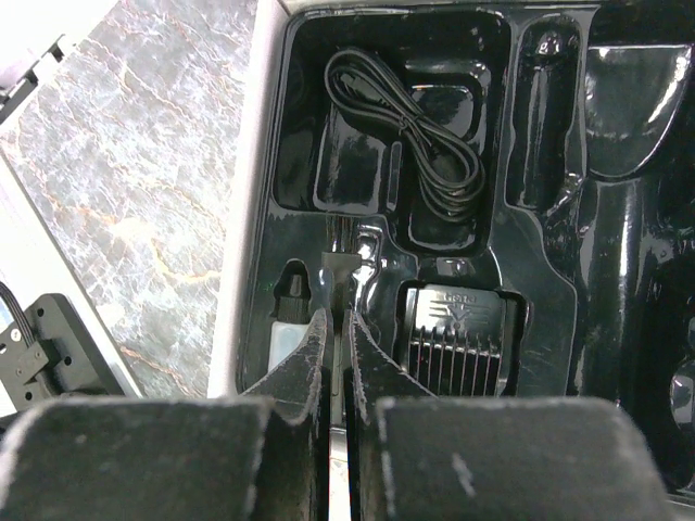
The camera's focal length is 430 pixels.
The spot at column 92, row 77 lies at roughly 29.9 centimeters from the camera.
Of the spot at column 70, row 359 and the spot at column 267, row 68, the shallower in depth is the spot at column 267, row 68.
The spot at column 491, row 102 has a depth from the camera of 20.7 centimeters.
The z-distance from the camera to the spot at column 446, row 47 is 20.6 centimeters.
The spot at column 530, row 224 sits 17.6 centimeters from the camera.
